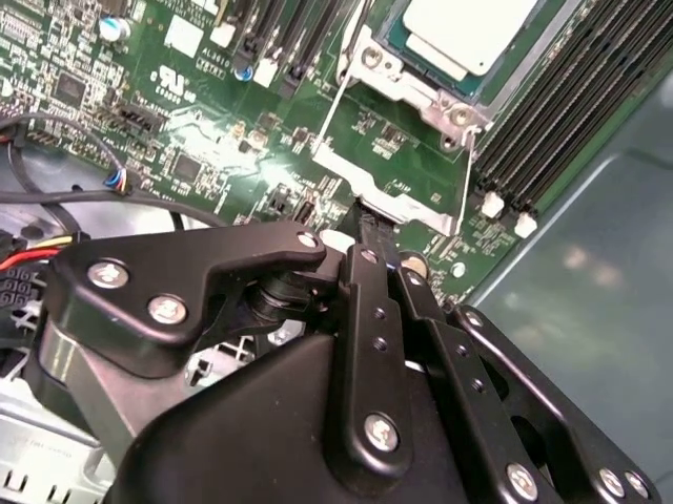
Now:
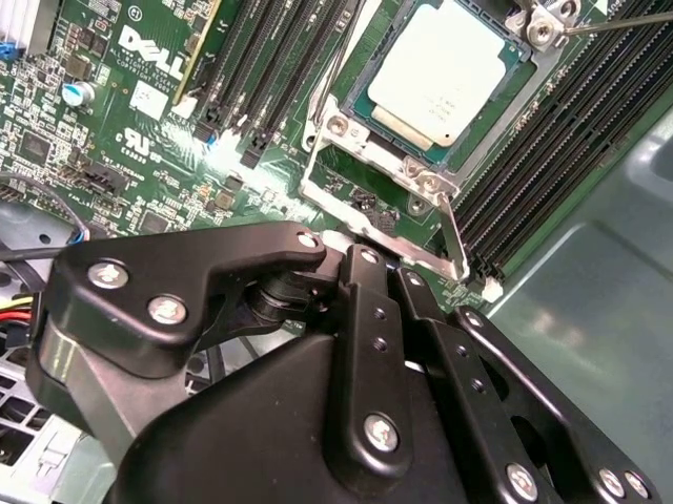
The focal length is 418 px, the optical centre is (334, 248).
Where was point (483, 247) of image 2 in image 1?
[516, 181]
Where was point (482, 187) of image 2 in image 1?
[515, 118]
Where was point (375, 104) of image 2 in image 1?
[410, 32]
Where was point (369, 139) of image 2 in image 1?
[404, 70]
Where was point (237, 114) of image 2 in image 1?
[271, 48]
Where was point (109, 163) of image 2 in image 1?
[144, 104]
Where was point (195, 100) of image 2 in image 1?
[232, 28]
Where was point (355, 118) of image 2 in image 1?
[389, 48]
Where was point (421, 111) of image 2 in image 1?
[455, 39]
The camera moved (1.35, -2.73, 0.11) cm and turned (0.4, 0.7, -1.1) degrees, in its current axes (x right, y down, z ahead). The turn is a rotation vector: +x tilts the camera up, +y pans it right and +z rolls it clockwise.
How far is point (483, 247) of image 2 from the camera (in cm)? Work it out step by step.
In image 1: (516, 181)
Lens distortion: small
With the camera's turn undone = (516, 181) rotated by (-0.4, -0.7, 1.1) degrees = (511, 188)
Shift in y = 188 - 247 = -59 px
Pixels from centre = 188 - 248 = -60 px
Depth = (focal length * move down - pixels from centre * move ahead) / shift = (418 * (-2.73) - (-60) * 0.11) / (-59) = (-1141.14 - (-6.6)) / (-59) = -1134.54 / (-59) = 19.2 cm
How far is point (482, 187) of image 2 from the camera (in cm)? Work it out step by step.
In image 1: (515, 118)
Lens distortion: small
With the camera's turn undone = (515, 118) rotated by (-0.4, -0.7, 1.1) degrees = (511, 125)
Shift in y = 125 - 187 = -62 px
Pixels from centre = 125 - 248 = -123 px
Depth = (focal length * move down - pixels from centre * move ahead) / shift = (418 * (-2.73) - (-123) * 0.11) / (-62) = (-1141.14 - (-13.53)) / (-62) = -1127.61 / (-62) = 18.2 cm
